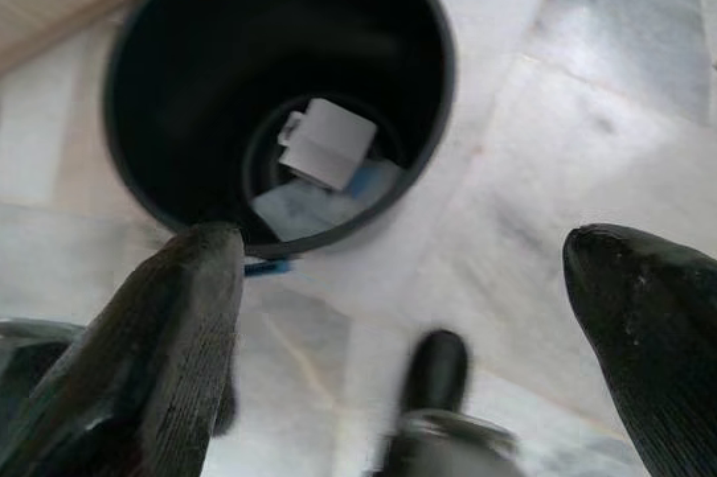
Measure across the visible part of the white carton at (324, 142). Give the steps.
Physical size ≈ 10.2 cm
Edge pixels: (307, 179), (341, 107)
Apparent size = √((341 - 307)² + (179 - 107)²) = 80 px
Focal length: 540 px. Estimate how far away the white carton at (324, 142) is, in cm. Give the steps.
Depth = focal length × physical size / apparent size = 540 × 10.2 / 80 = 68.8 cm
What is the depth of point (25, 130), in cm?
80.1
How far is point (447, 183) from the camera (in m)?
0.663
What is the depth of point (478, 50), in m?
0.688
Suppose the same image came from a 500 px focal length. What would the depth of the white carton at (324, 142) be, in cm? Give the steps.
Depth = focal length × physical size / apparent size = 500 × 10.2 / 80 = 63.8 cm
